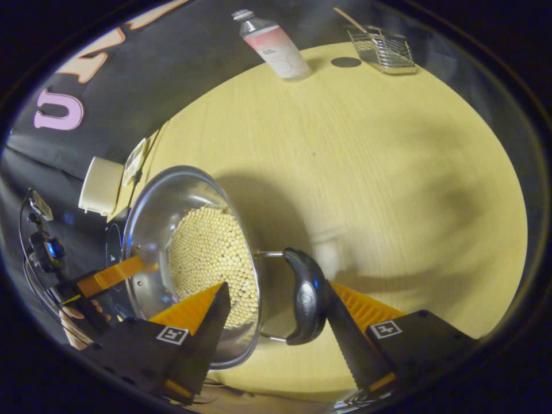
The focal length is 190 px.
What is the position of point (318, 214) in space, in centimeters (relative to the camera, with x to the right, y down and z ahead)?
(4.3, 0.8, 18.4)

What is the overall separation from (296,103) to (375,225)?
221 millimetres

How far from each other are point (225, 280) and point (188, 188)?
141 mm

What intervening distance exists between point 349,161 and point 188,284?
0.285 metres

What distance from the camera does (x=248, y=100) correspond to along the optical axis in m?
0.293

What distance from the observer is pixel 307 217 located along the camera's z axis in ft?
0.618

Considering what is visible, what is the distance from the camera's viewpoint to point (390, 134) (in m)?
0.164

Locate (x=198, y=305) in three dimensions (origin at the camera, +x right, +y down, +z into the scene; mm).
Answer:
(-50, 72, 96)

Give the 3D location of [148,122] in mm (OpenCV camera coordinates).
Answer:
(-412, -318, 434)

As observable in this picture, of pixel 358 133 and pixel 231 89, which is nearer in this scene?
pixel 358 133

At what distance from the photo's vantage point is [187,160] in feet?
1.086

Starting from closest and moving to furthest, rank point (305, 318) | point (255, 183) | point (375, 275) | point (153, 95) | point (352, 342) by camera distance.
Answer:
point (352, 342) → point (305, 318) → point (375, 275) → point (255, 183) → point (153, 95)

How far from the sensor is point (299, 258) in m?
0.107

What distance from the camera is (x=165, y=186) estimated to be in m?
0.219

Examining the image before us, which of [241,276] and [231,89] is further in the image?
[231,89]

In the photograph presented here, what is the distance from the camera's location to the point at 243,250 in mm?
202

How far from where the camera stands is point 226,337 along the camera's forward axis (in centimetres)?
17.2

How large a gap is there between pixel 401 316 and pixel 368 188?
0.444 feet

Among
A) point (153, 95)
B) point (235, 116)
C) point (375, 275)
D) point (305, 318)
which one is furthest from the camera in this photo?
point (153, 95)

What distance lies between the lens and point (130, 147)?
0.502 metres

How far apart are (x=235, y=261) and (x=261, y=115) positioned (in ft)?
0.812

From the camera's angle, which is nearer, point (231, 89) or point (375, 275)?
point (375, 275)

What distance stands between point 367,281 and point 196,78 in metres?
0.577
